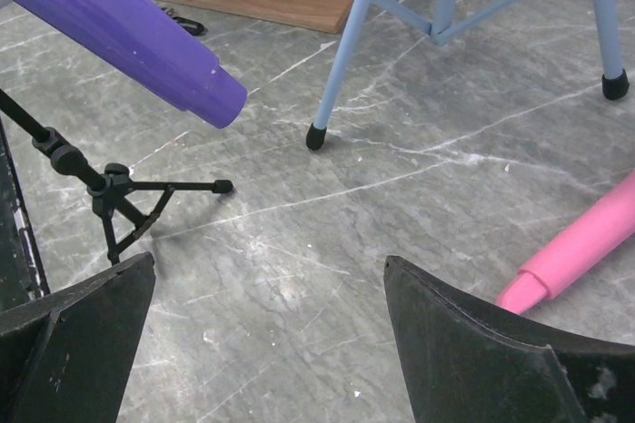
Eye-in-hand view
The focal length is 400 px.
Q: Once the picture is given a quarter turn to the left, is the tripod at (109, 185) positioned higher or lower than the pink microphone at (623, 211)?
A: lower
Q: If someone behind the camera can't find the pink microphone at (623, 211), should I say check to the left or right of the tripod at (109, 185)?
A: right
